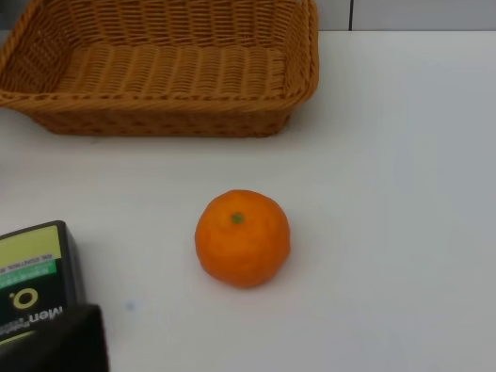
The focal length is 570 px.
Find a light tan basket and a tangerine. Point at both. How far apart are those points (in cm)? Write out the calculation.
Light tan basket: pixel (161, 113), depth: about 50.9 cm
Tangerine: pixel (242, 238), depth: about 40.2 cm
Gap in the image plane: about 13.1 cm
Depth gap = 50.9 - 40.2 = 10.7 cm
Straight-line distance = sqrt(gap in the image plane^2 + depth gap^2) = sqrt(13.1^2 + 10.7^2) = 16.9 cm
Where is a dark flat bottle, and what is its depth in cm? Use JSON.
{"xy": [33, 278], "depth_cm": 40.4}
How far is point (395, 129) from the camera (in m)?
0.566
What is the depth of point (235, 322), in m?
0.419
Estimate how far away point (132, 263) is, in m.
0.455
